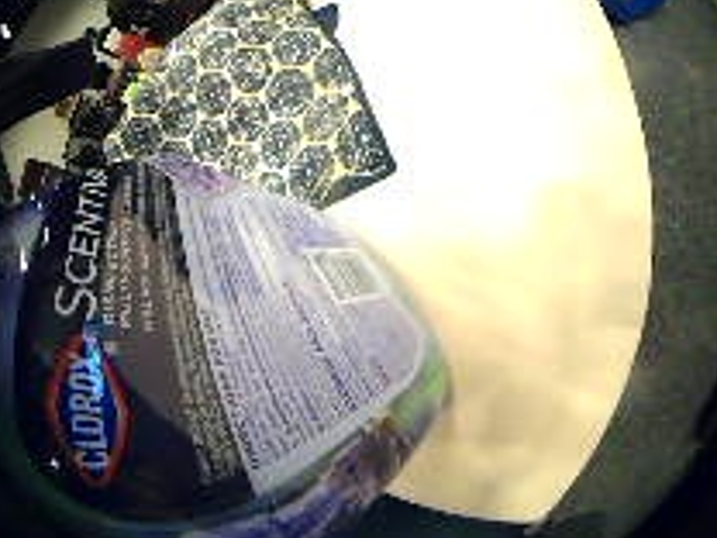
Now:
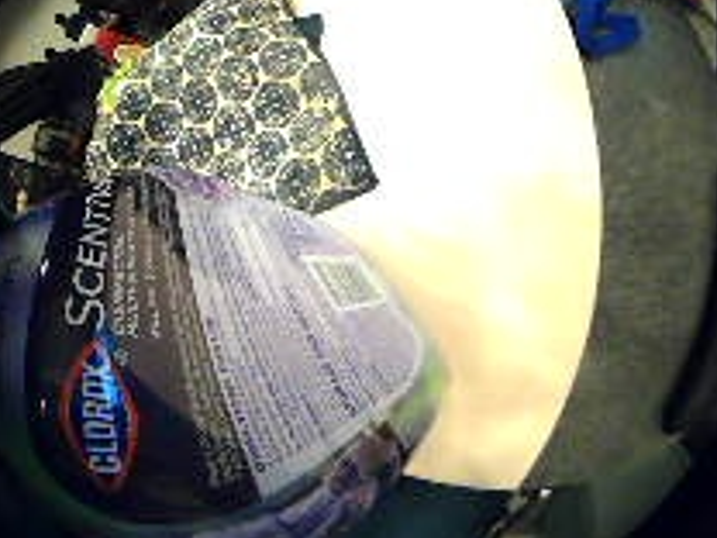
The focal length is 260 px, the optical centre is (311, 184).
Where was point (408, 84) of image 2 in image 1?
[427, 62]
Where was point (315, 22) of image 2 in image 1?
[332, 12]
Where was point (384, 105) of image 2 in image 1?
[402, 85]
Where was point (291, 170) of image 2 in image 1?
[304, 158]
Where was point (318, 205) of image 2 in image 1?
[332, 193]
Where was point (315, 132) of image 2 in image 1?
[329, 119]
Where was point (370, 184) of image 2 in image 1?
[387, 169]
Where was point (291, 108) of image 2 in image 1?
[304, 98]
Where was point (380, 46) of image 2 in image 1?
[397, 28]
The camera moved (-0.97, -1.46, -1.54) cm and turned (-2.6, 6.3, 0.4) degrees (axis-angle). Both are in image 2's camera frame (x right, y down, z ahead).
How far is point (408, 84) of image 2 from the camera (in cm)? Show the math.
In image 1: (427, 62)
Lens distortion: too large to triangulate
Estimated depth ≈ 15.7 cm
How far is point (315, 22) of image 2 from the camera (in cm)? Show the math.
In image 1: (332, 12)
Lens distortion: too large to triangulate
Estimated depth ≈ 21.2 cm
